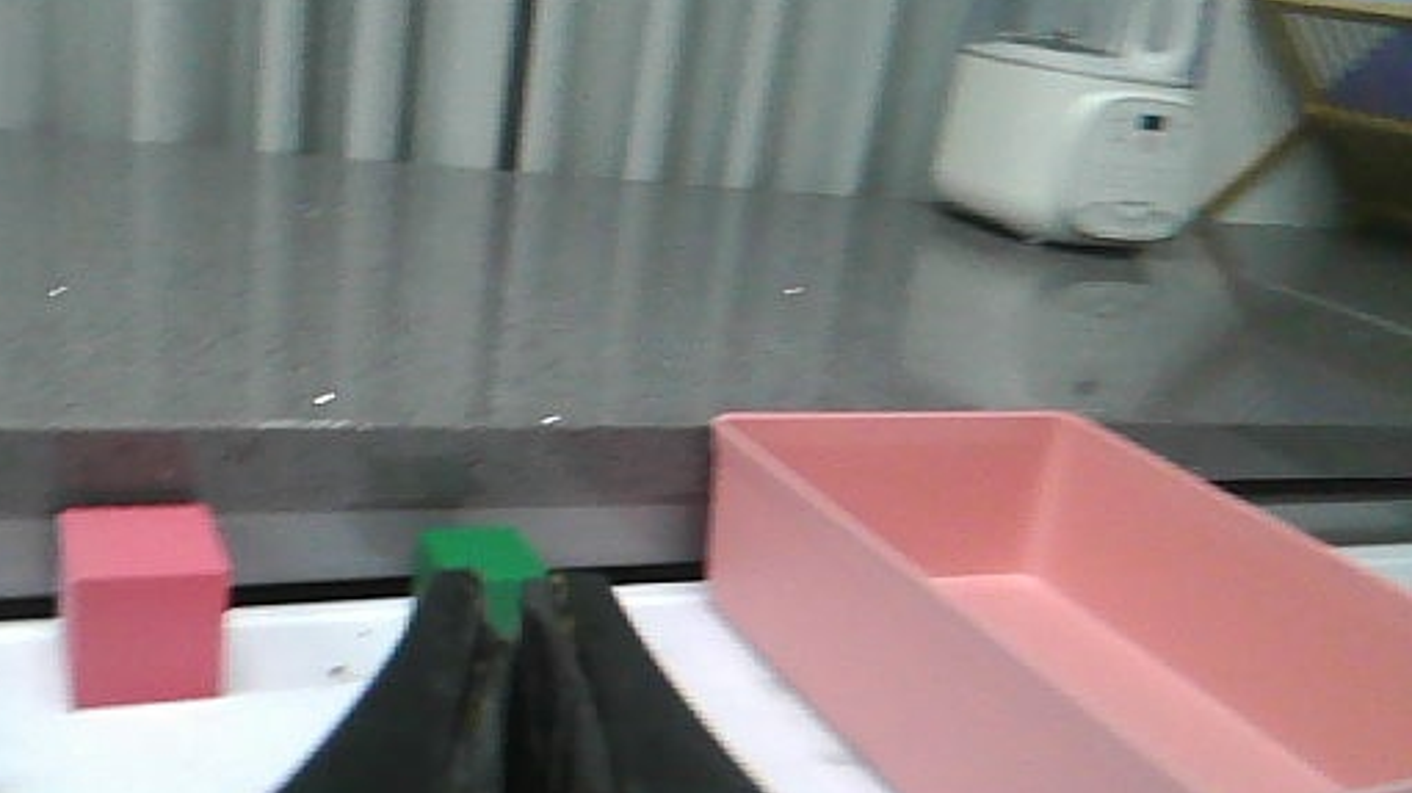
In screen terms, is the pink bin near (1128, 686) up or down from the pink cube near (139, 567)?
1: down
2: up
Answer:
1
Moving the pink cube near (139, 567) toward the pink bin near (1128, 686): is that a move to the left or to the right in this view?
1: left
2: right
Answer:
2
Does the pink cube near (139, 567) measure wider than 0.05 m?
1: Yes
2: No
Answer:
1
